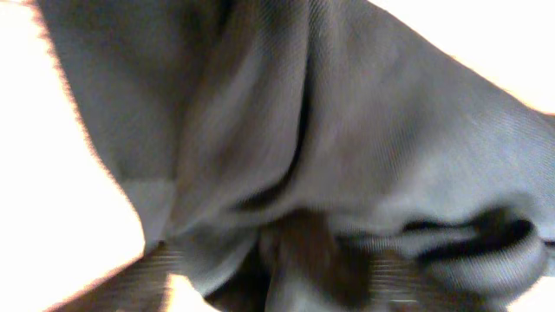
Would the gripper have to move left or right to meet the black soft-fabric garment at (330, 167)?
Right
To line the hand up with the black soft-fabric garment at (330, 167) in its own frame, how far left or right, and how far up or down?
20 mm to the right; 23 mm up
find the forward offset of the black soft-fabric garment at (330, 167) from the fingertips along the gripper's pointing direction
21 mm
